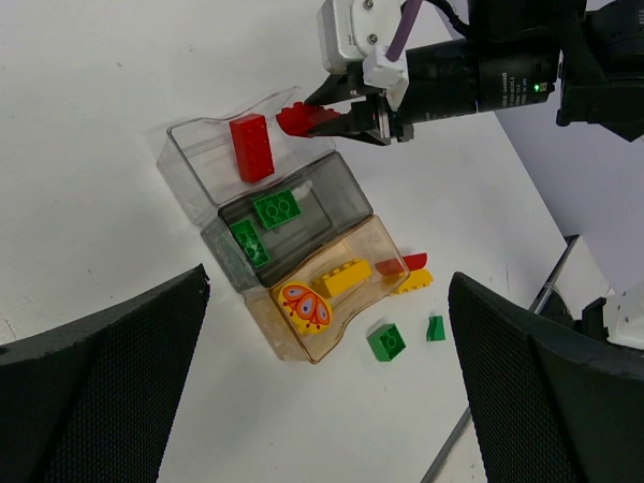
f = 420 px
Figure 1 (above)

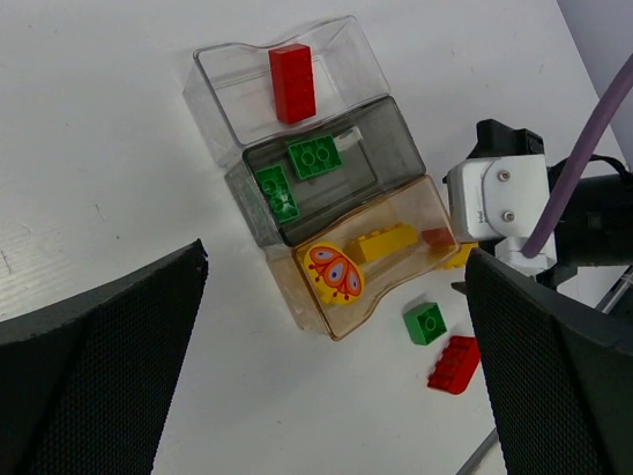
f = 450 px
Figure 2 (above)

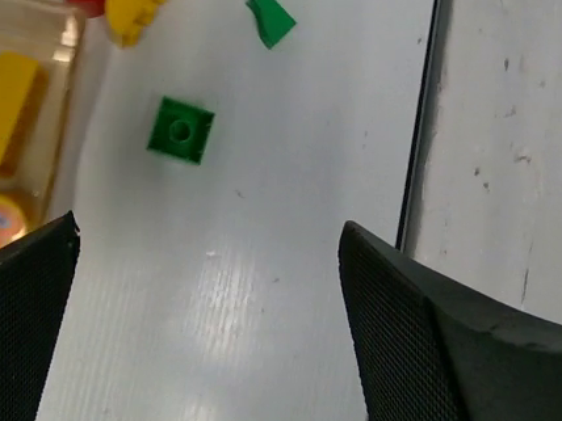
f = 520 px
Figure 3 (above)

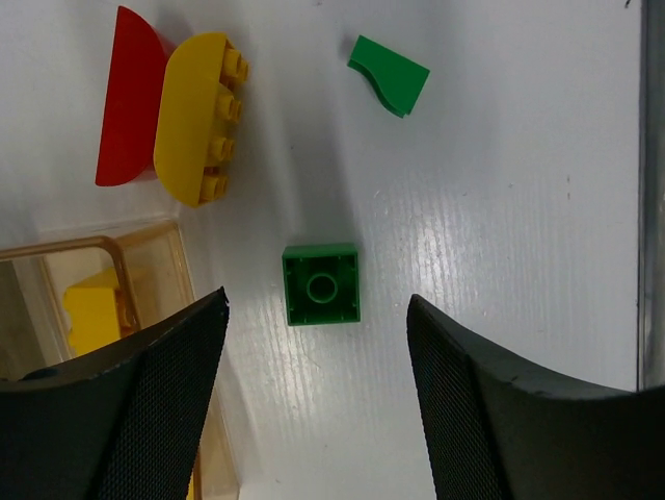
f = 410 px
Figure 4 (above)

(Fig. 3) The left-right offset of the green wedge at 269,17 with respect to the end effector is 30 millimeters right.
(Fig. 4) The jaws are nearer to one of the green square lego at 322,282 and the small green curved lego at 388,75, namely the green square lego.
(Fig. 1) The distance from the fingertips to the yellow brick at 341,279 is 304 millimeters.
